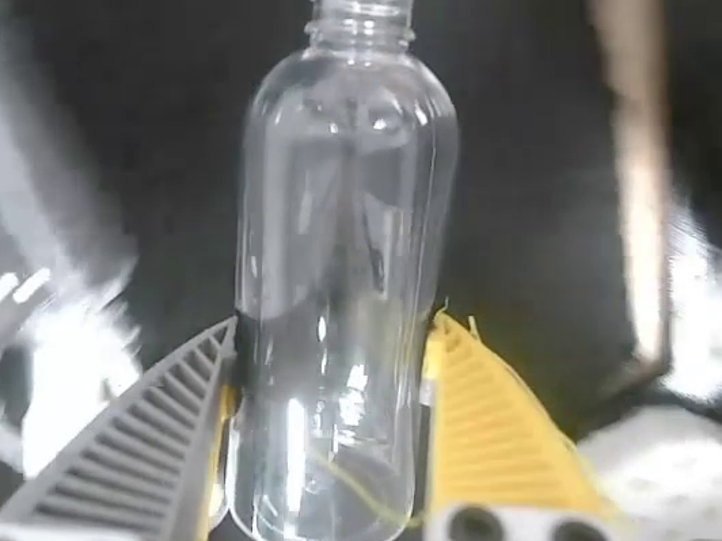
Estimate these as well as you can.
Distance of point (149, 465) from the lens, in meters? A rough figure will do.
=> 0.09 m
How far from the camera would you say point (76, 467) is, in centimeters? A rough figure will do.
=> 9 cm
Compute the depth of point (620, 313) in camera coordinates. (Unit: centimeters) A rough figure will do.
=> 17 cm
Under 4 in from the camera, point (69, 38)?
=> no
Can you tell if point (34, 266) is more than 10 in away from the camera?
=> no
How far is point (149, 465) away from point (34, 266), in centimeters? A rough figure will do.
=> 13 cm
